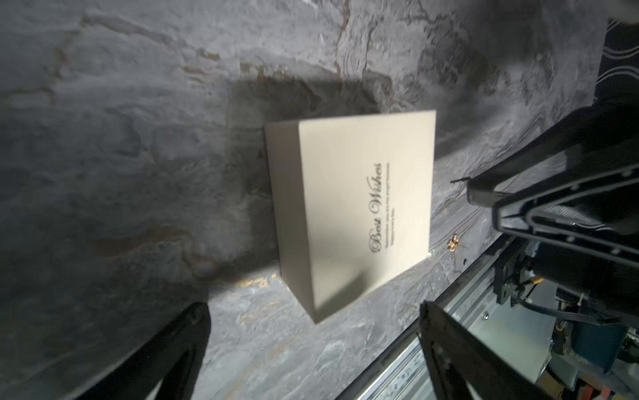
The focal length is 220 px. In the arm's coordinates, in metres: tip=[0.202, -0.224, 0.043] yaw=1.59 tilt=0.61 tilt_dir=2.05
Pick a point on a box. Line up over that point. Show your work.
Box: at (370, 210)
Going straight down, the gripper lands at: (315, 316)
Offset right in the image ≈ 0.028 m
Offset up in the image ≈ 0.040 m
Image right, in the arm's axes = (cos(yaw), sin(yaw)) = (cos(1.59), sin(1.59)) = (-0.019, 1.000)
Image up, in the arm's axes = (-sin(yaw), cos(yaw)) = (-1.000, -0.019)
Move = offset right * image right + offset up * image up = 0.028 * (-0.019, 1.000) + 0.040 * (-1.000, -0.019) = (-0.041, 0.027) m
Target = tip + move = (0.202, -0.224) + (-0.041, 0.027) = (0.161, -0.197) m
Length of the move = sqrt((-0.041)^2 + 0.027^2) = 0.049 m
Lined up already (within 0.02 m)? 0.049 >= 0.02, so no
